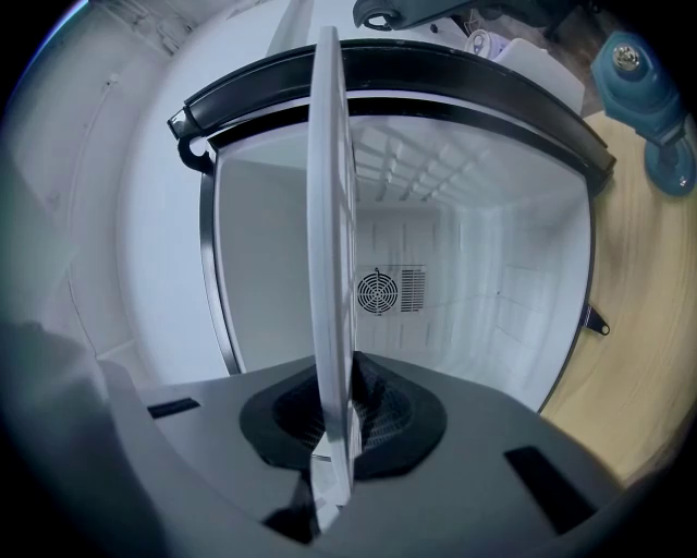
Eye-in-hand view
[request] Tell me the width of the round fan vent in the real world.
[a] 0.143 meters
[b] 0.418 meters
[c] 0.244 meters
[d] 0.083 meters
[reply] [d]
